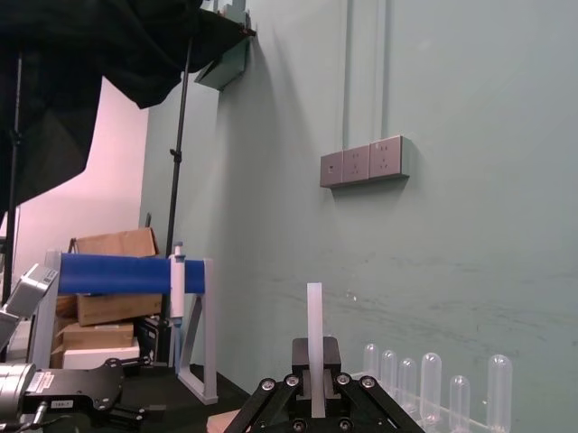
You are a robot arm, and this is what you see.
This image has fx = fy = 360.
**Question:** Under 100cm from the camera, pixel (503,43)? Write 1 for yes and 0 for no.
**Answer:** 1

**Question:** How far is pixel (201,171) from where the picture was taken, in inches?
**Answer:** 66.9in

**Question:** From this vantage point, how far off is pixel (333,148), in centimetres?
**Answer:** 98.7cm

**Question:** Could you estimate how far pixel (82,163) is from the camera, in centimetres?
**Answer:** 121.6cm

